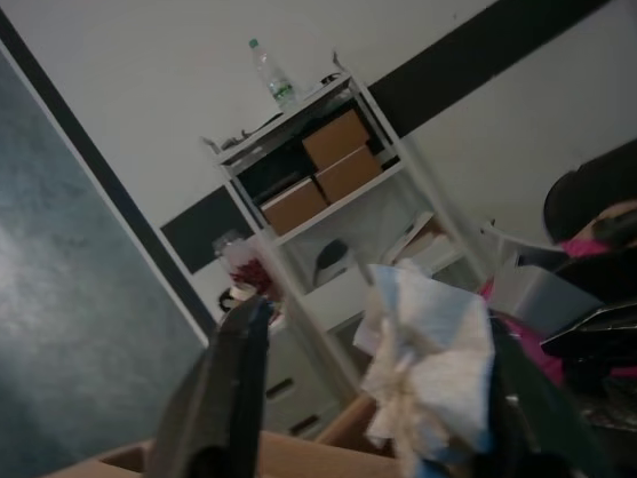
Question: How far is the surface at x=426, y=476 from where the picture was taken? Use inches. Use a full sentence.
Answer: The surface at x=426, y=476 appears at a camera distance of 3.0 inches.

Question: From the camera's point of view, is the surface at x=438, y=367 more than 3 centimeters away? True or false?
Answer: true

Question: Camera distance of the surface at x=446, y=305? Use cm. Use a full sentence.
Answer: The range from the camera to the surface at x=446, y=305 is 8.9 centimeters.

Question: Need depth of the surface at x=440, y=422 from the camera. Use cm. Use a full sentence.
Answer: Looking through the camera, the surface at x=440, y=422 is about 7.5 centimeters away.

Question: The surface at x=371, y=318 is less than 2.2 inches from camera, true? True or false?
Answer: false

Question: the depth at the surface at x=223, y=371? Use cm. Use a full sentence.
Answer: From the viewpoint of this photo, the surface at x=223, y=371 is 7.7 centimeters away.

